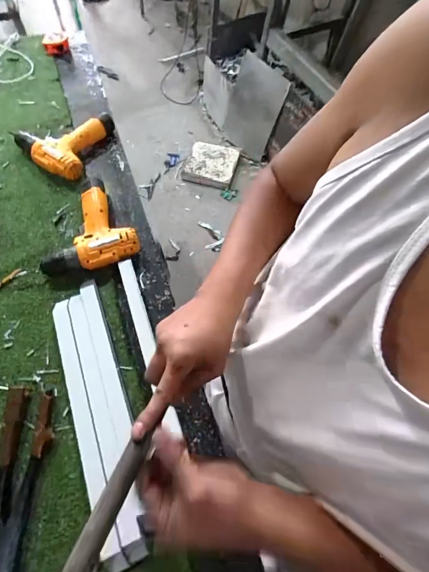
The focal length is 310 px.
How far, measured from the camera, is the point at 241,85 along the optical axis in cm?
155.0

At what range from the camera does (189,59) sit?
2137 mm

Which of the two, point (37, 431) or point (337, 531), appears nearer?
point (337, 531)

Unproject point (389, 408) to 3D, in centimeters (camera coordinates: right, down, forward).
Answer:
(11.0, 7.6, 21.6)

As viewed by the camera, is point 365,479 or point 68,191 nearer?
point 365,479

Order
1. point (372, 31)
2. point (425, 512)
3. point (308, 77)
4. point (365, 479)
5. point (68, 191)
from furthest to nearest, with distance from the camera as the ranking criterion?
point (308, 77)
point (372, 31)
point (68, 191)
point (365, 479)
point (425, 512)

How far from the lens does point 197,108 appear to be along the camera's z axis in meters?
2.03

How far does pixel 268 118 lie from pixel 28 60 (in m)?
1.30

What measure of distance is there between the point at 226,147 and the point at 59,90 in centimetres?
118.1

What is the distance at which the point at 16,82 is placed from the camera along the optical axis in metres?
0.74

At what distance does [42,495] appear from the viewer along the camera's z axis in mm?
448

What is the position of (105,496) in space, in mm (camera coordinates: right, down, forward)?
(-90, 167, 256)

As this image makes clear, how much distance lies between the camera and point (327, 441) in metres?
0.26

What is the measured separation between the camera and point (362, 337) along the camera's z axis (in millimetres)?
228

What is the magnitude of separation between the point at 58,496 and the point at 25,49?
112.8 cm

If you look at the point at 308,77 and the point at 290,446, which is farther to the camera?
the point at 308,77

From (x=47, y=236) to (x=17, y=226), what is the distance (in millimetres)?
68

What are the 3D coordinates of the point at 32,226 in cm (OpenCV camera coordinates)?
(-38.2, -12.7, 59.5)

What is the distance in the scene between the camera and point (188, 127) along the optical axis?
1.94m

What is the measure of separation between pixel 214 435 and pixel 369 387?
0.34m

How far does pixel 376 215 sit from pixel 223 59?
2.18m

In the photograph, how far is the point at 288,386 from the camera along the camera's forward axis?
0.950ft

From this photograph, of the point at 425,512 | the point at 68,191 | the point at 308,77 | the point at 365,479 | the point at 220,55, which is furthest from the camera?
the point at 220,55
